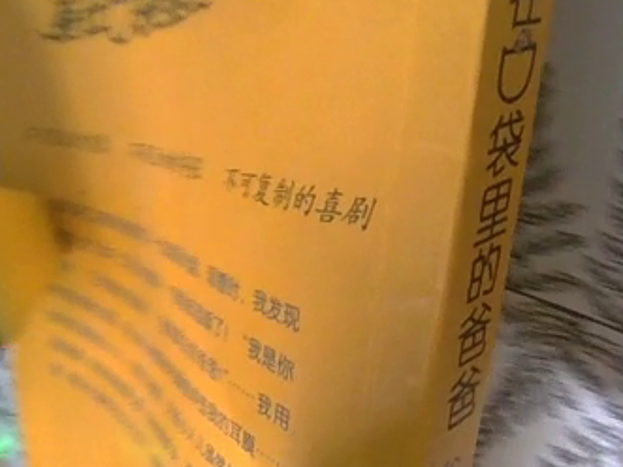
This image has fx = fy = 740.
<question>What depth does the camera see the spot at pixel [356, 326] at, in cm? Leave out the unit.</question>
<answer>10.3</answer>
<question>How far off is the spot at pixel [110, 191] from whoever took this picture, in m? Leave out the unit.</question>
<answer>0.152</answer>
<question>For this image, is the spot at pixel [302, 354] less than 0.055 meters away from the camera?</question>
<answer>No</answer>
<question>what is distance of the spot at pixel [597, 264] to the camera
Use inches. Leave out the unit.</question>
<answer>4.3</answer>
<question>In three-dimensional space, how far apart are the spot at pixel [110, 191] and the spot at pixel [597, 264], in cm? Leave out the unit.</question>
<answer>9.5</answer>
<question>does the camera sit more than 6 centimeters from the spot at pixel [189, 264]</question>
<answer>Yes</answer>
